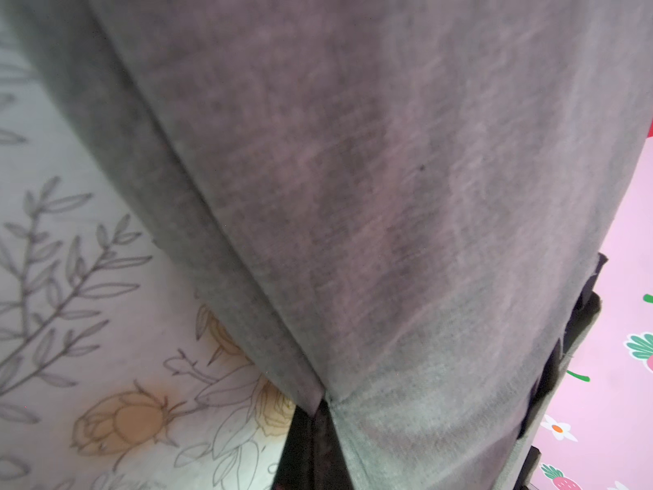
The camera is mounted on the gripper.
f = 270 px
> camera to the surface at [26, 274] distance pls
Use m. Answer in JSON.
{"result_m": 0.047}
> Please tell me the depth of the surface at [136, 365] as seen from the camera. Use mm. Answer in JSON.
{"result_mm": 62}
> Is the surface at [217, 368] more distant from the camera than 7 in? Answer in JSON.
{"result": false}
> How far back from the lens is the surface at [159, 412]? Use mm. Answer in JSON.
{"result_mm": 69}
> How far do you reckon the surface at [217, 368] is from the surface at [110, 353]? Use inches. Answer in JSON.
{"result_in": 1.1}
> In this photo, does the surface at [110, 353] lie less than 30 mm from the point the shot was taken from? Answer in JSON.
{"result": false}
